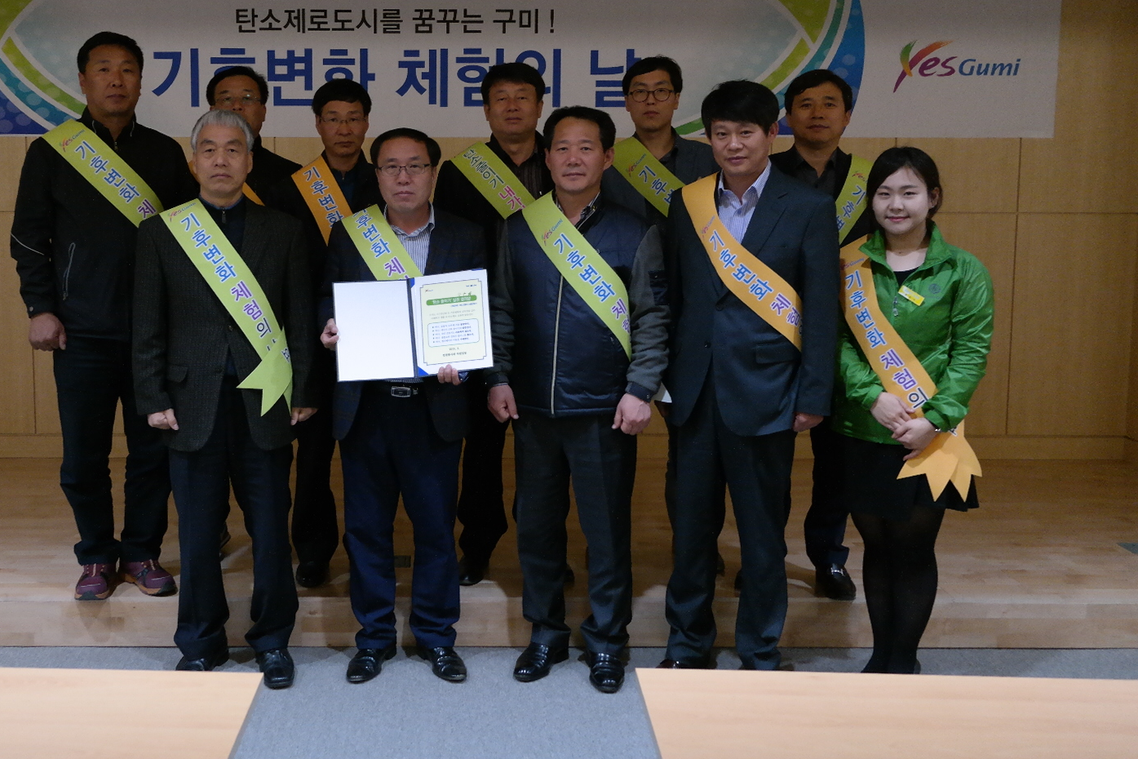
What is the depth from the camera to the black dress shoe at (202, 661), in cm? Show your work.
Opposite edges: (175, 666), (227, 659)
Physical size across the view ≈ 16.3 cm
Size in pixels = √((227 − 175)² + (666 − 659)²) = 52 px
Focal length ≈ 1170 px
Distance = focal length × physical size ÷ size in pixels = 1170 × 16.3 ÷ 52 = 366.8 cm
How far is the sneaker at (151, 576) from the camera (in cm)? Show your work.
Opposite edges: (121, 578), (174, 578)
Physical size across the view ≈ 17.6 cm
Size in pixels = 174 − 121 = 53 px
Distance = focal length × physical size ÷ size in pixels = 1170 × 17.6 ÷ 53 = 388.5 cm
